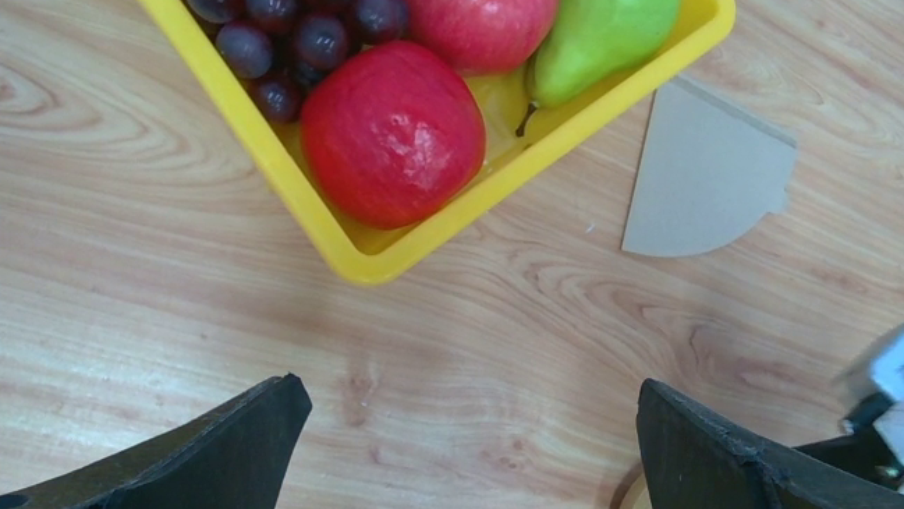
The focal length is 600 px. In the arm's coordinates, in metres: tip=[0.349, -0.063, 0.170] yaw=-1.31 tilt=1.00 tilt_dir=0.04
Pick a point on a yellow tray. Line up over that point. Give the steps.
Yellow tray: at (369, 254)
Spot straight below the gripper: (361, 373)
Error right in the image ≈ -0.006 m
Error up in the image ≈ 0.052 m
Image right, in the arm's axes = (cos(yaw), sin(yaw)) = (cos(-1.31), sin(-1.31)) = (0.258, -0.966)
Image up, in the arm's axes = (-sin(yaw), cos(yaw)) = (0.966, 0.258)
Move = error right * image right + error up * image up = -0.006 * (0.258, -0.966) + 0.052 * (0.966, 0.258) = (0.049, 0.019) m
Target = tip + move = (0.349, -0.063) + (0.049, 0.019) = (0.398, -0.044) m
Length of the move = sqrt(0.049^2 + 0.019^2) = 0.053 m
Lined up before the move (within 0.02 m)? 0.053 >= 0.02, so no
